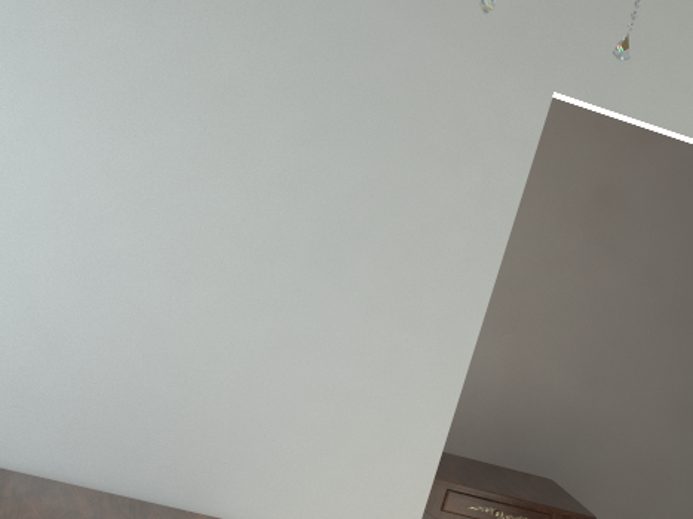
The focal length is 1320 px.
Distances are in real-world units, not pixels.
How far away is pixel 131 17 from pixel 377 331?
1.04 meters

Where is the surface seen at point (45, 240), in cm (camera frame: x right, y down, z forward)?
(-77, -5, 340)

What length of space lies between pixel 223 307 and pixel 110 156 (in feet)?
1.59

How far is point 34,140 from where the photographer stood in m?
3.36

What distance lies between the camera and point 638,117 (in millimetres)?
3634

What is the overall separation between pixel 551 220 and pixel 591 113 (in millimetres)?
457

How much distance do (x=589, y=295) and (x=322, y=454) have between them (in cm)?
213

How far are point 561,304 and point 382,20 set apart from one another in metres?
2.20

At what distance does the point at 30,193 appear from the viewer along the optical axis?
3.38 m

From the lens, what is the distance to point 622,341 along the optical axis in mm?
5435

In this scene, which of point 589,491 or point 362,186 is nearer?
point 362,186

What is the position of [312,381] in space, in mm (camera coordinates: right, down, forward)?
(-92, 332, 3559)

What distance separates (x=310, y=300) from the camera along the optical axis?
3532 millimetres

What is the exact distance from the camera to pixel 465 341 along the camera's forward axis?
3621 mm

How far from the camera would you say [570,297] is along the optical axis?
5.37 meters

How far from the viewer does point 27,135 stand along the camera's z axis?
3.36 metres

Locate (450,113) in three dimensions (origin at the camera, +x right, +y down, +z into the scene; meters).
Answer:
(0.28, -0.39, 3.54)

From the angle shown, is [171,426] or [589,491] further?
[589,491]

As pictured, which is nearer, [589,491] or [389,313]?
[389,313]

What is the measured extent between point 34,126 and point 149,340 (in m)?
0.61

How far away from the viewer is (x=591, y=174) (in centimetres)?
533
